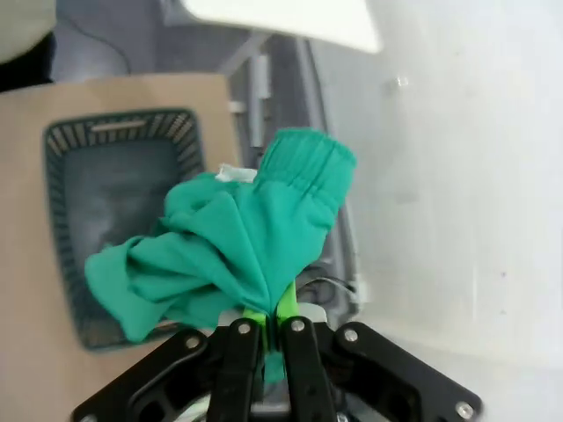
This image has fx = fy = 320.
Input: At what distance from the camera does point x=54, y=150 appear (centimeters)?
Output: 38.4
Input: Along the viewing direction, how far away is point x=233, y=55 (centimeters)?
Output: 154.1
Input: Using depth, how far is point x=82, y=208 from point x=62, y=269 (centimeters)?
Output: 14.1
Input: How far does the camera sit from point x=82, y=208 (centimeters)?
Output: 43.8
